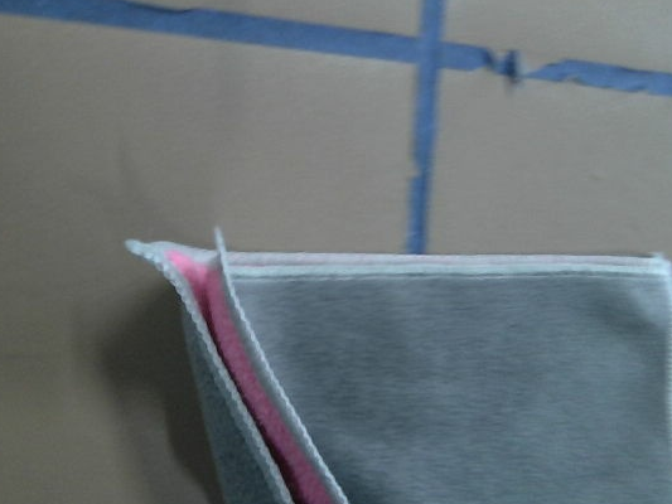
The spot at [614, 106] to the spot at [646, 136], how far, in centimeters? 2 centimeters
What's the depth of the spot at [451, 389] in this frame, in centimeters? 23 centimeters
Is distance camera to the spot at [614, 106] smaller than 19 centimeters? No
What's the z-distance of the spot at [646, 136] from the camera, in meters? 0.26 meters
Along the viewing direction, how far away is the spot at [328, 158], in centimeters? 22 centimeters
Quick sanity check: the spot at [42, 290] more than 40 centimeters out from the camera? No
